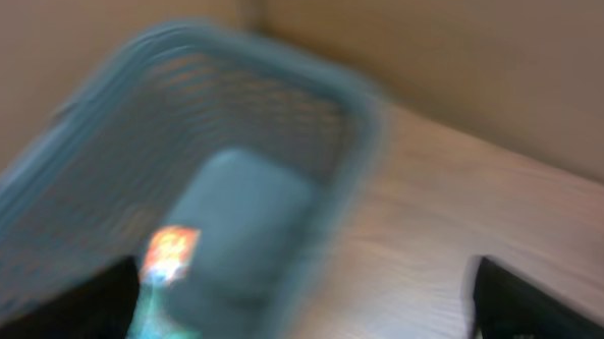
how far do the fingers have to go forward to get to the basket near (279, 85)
about 11.5 in
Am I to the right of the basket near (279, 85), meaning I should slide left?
yep
